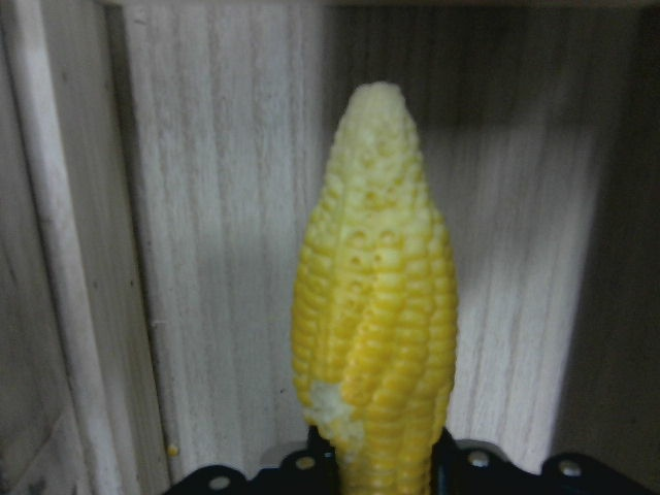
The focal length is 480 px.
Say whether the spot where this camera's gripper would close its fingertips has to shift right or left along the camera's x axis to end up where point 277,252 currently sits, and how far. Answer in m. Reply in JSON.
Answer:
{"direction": "left", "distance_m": 0.033}

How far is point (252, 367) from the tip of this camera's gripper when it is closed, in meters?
0.06

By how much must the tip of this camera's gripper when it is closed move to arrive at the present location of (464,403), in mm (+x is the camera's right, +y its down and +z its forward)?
(45, 9, 46)

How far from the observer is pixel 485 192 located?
0.575ft

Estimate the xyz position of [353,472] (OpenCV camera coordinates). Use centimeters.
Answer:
(0.5, 5.9, 12.6)

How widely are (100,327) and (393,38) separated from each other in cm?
12.9

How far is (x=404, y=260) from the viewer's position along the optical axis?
111 millimetres

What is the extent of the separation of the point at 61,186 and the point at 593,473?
0.473 ft

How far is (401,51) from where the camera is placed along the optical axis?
15.8cm

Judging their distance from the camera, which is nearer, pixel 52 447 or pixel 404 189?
pixel 404 189

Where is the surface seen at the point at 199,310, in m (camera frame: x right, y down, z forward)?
(-0.051, 0.024, 0.184)

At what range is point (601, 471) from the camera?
0.10 metres

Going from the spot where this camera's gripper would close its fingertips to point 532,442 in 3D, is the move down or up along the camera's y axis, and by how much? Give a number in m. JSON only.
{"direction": "down", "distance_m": 0.030}

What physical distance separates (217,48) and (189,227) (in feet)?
0.20

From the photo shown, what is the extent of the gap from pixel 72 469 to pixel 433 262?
125 millimetres

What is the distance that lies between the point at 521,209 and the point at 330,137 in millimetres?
76

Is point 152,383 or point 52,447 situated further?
point 152,383

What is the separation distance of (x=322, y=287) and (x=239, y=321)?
7.9cm

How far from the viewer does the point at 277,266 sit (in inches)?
7.12

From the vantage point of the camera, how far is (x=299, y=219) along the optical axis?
175 millimetres

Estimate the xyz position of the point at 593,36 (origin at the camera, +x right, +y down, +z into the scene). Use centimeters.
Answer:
(8.8, -7.2, 16.0)

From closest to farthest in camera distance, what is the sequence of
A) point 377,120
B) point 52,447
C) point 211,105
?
point 377,120 < point 52,447 < point 211,105

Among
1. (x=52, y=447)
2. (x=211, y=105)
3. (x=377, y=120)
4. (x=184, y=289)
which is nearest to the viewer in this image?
(x=377, y=120)

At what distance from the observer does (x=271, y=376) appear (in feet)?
0.65

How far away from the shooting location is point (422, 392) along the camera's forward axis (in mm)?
121

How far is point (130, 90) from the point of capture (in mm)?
156
